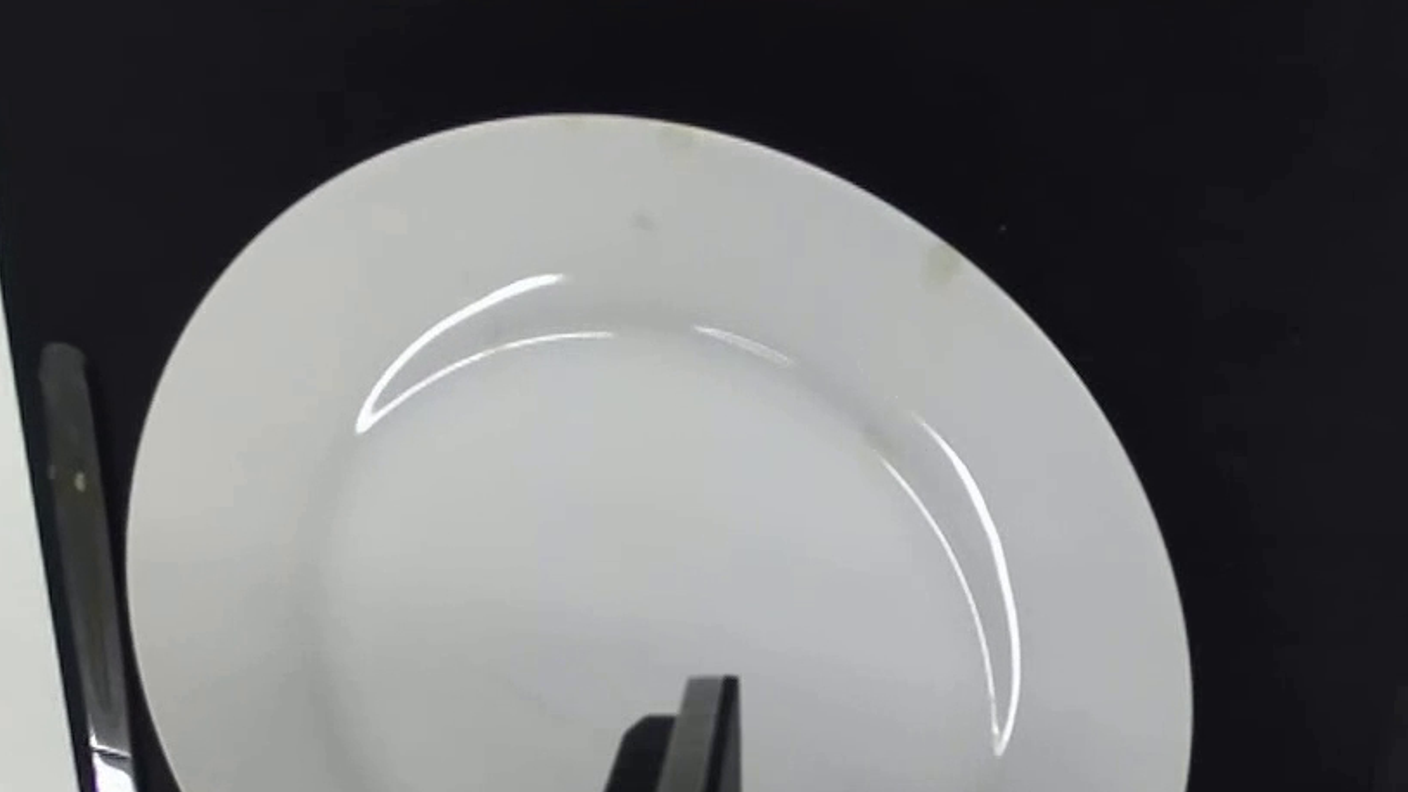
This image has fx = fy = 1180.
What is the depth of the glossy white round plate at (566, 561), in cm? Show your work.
Actual size ≈ 23.7 cm
Edge pixels: (128, 522), (1174, 574)
Apparent size = √((1174 - 128)² + (574 - 522)²) = 1047 px
Distance from the camera = focal length · actual size / apparent size = 1180 · 23.7 / 1047 = 26.7 cm
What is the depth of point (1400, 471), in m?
0.232
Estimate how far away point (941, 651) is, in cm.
25.9
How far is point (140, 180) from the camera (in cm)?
27.0
